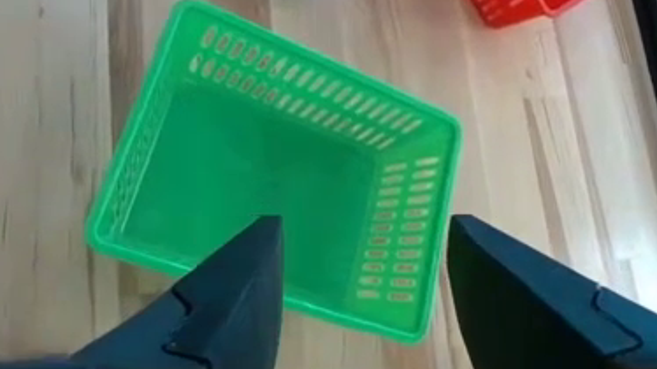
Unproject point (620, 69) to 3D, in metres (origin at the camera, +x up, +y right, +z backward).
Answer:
(0.091, 0.229, -0.442)

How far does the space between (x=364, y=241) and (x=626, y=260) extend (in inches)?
8.43

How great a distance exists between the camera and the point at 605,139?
0.421 meters

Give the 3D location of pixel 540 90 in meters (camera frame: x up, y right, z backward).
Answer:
(0.067, 0.149, -0.400)

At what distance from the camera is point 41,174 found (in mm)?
253

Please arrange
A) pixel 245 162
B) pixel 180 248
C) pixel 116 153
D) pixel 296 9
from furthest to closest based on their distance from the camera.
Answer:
pixel 296 9
pixel 245 162
pixel 180 248
pixel 116 153

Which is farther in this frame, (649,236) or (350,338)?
(649,236)

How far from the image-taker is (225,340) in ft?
0.215

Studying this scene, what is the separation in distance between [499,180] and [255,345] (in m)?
0.314

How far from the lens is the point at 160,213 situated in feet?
0.885

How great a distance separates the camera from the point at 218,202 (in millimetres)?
284

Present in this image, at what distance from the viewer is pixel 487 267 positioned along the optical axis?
3.44 inches

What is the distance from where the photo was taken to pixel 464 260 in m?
0.096

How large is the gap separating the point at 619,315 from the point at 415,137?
0.237 meters

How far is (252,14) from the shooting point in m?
0.312

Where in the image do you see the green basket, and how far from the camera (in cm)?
(273,166), 29.9 cm

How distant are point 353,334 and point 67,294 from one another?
0.143 m

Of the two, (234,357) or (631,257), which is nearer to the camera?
(234,357)
